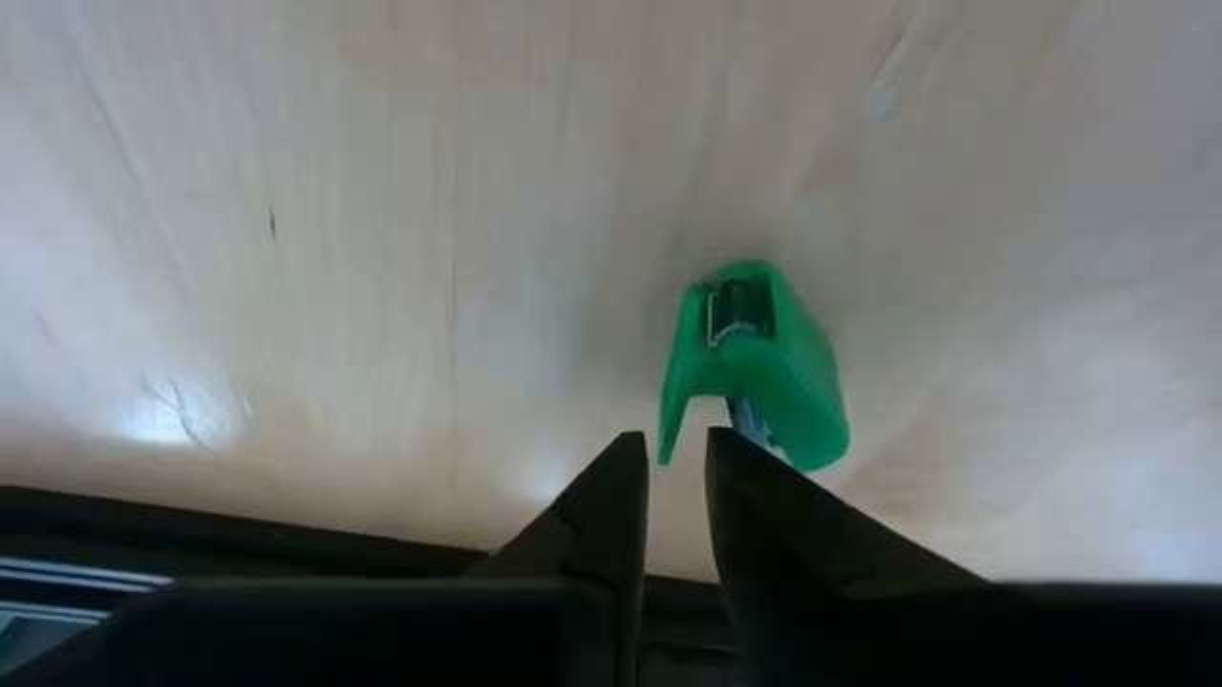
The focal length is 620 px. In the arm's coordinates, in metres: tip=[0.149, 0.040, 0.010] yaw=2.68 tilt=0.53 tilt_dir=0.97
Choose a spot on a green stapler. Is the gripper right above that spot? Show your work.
Green stapler: pixel (753, 363)
Going straight down, the gripper lands at: (675, 371)
Gap right in the picture: about 0.010 m
Gap up in the picture: about 0.022 m
Picture right, in the arm's axes = (cos(yaw), sin(yaw)) = (cos(2.68), sin(2.68)) = (-0.895, 0.445)
Picture up, in the arm's axes = (-sin(yaw), cos(yaw)) = (-0.445, -0.895)
Move = gap right * picture right + gap up * picture up = 0.010 * (-0.895, 0.445) + 0.022 * (-0.445, -0.895) = (-0.019, -0.015) m
Target = tip + move = (0.149, 0.040) + (-0.019, -0.015) = (0.130, 0.025) m
Distance to move = sqrt((-0.019)^2 + (-0.015)^2) = 0.024 m
Lined up (within 0.02 m)? 0.024 >= 0.02, so no
